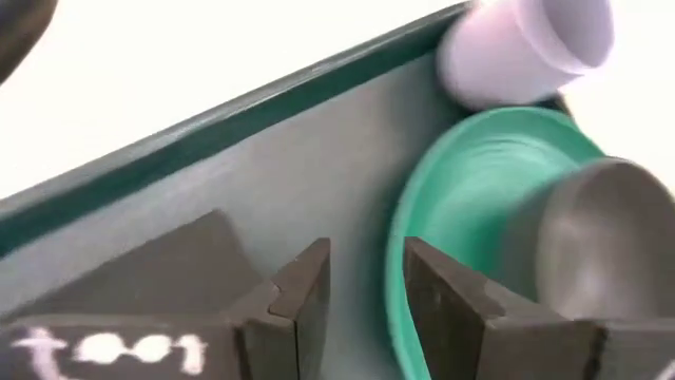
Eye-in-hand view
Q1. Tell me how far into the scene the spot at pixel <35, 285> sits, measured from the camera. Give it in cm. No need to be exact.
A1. 18

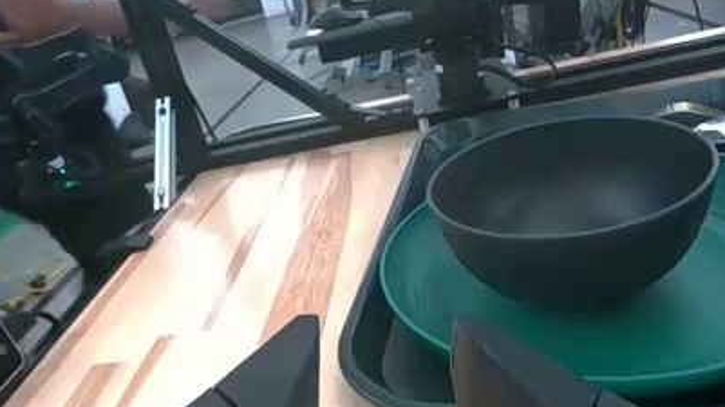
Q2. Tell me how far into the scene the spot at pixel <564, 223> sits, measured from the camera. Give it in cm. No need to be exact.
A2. 43

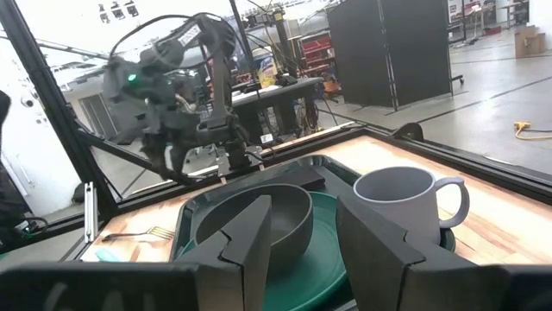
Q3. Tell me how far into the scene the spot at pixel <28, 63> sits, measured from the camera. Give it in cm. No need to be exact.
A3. 61

